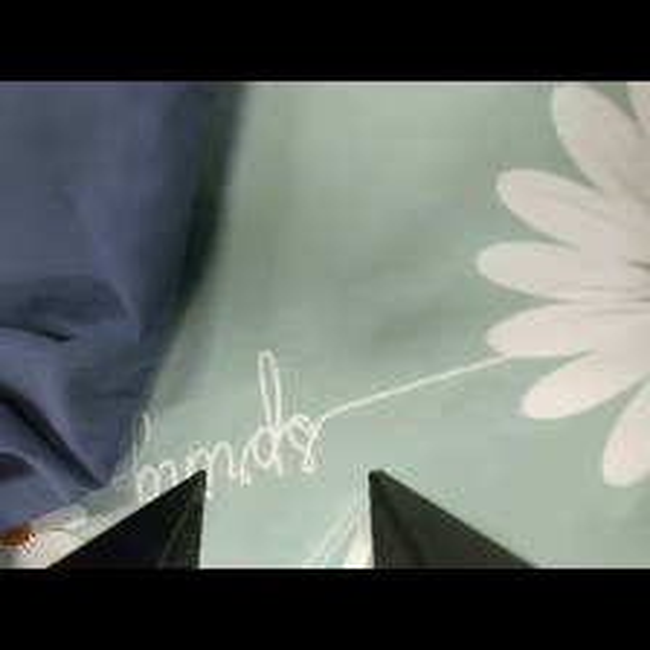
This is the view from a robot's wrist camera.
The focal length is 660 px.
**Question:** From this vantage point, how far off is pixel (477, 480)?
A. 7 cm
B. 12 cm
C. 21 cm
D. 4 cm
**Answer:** C

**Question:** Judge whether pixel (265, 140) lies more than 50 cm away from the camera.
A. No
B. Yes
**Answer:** A

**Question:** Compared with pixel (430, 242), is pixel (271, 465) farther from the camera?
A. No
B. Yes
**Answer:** B

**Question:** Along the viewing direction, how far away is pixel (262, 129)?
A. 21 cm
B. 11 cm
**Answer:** A

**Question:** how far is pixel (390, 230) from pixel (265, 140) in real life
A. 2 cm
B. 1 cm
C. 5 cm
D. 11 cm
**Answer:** C

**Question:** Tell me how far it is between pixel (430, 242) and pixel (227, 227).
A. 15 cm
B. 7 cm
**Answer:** B

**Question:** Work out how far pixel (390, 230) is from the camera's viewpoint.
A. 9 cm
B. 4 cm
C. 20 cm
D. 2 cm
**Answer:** C

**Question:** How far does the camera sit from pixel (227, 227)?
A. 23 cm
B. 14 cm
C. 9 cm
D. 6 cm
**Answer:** A

